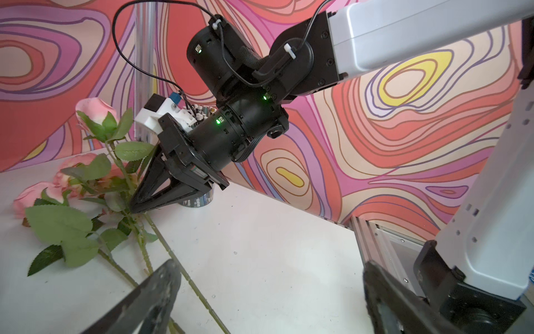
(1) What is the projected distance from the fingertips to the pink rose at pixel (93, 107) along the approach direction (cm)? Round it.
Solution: around 20 cm
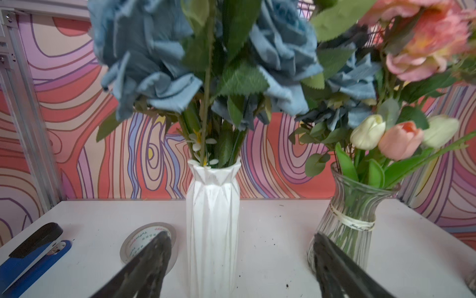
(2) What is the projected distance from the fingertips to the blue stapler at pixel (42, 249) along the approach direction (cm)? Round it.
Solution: around 13 cm
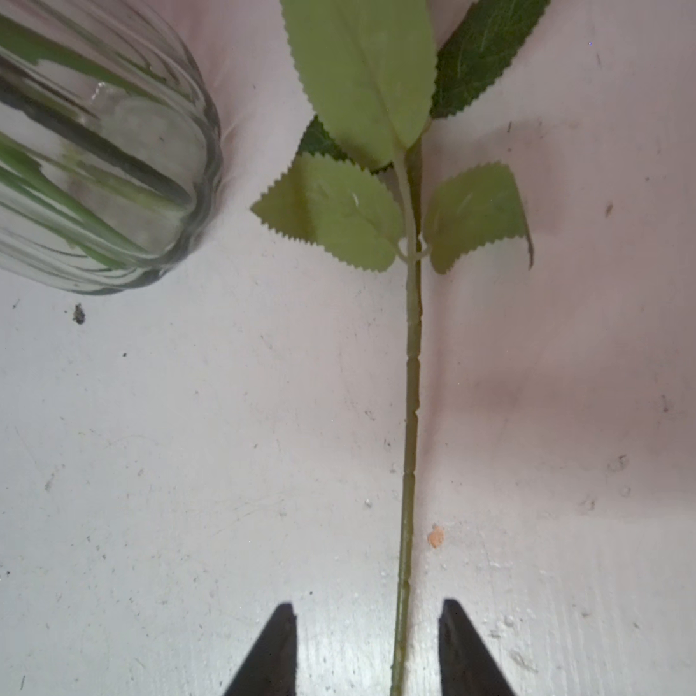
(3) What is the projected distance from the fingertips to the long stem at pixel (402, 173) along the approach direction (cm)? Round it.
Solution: around 7 cm
